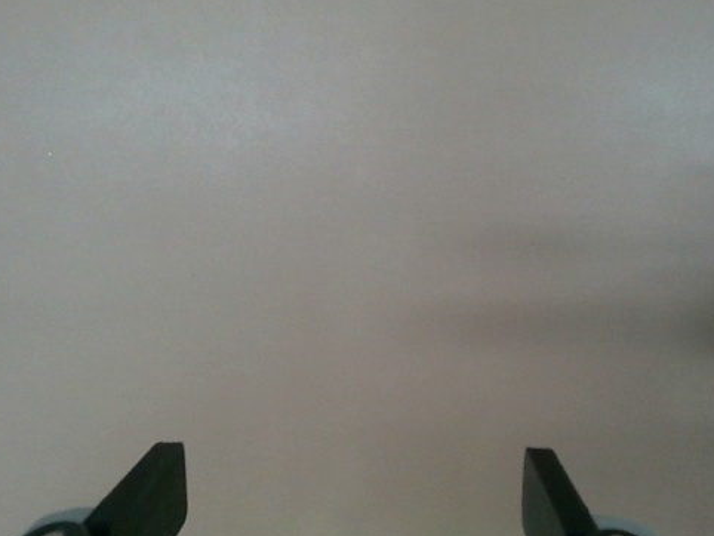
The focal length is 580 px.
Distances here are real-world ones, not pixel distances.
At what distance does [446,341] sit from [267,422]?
23.8cm

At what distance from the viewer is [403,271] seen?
65.9 centimetres

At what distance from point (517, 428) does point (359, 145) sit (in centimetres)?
38.4

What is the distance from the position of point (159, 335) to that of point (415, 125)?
0.39 m

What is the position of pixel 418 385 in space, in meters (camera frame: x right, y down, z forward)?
(0.074, 0.140, 0.682)

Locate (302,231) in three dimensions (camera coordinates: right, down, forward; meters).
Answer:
(-0.061, -0.041, 0.658)

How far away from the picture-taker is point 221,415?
703mm

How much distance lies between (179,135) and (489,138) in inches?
13.52

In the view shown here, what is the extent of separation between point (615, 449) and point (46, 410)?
0.69 meters

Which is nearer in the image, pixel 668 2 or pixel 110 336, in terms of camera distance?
pixel 668 2

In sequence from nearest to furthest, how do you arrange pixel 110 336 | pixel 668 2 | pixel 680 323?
pixel 668 2
pixel 680 323
pixel 110 336

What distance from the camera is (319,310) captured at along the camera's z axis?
673 millimetres

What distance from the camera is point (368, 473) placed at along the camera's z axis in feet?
2.31

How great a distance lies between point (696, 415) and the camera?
2.189 ft

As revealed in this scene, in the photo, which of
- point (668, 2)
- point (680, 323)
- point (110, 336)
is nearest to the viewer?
point (668, 2)

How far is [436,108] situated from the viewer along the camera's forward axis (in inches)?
24.61

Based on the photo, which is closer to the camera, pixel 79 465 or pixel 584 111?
pixel 584 111

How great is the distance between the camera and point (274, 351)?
0.69 m

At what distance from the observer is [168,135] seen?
2.127ft

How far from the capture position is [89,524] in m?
0.12

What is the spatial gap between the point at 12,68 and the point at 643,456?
2.808ft

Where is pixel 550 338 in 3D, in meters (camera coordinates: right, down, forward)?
(0.227, 0.083, 0.662)

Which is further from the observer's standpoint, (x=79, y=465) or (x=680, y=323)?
(x=79, y=465)
